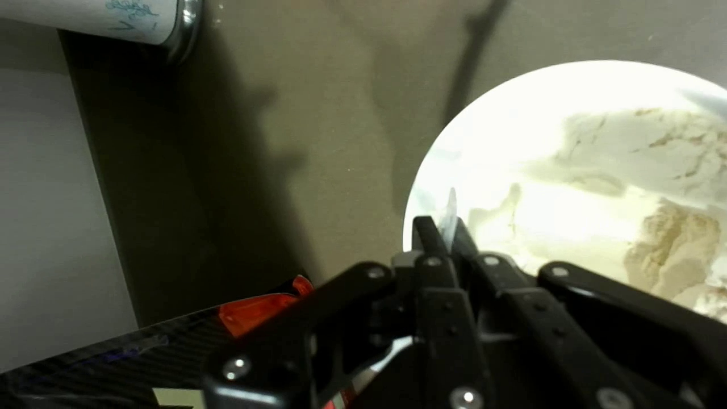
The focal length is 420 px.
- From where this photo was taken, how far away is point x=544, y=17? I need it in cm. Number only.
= 23.1
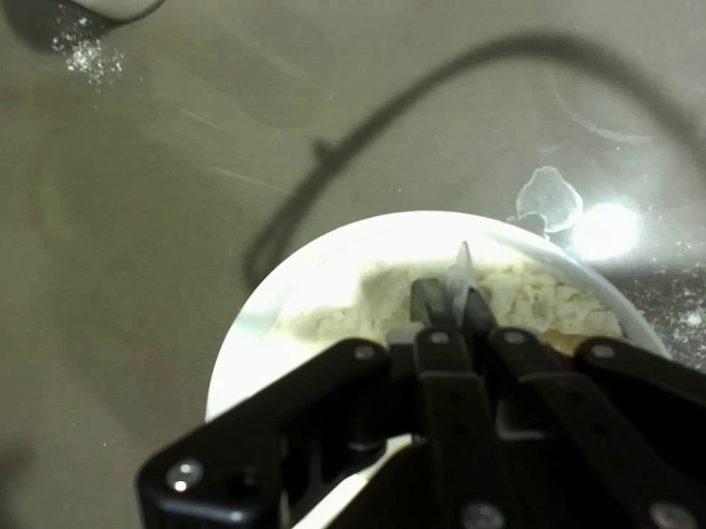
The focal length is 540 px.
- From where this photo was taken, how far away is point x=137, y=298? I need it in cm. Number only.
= 29.9
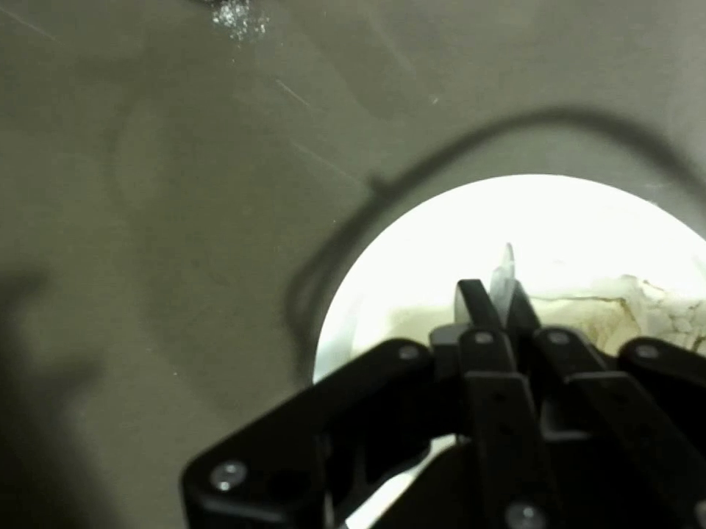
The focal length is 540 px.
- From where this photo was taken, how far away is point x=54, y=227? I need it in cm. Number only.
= 38.5
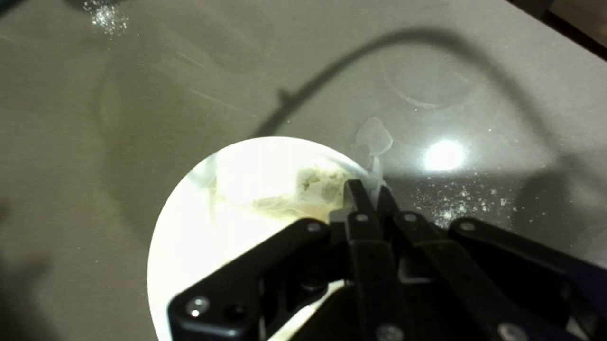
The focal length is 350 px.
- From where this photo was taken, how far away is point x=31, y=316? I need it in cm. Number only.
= 33.7
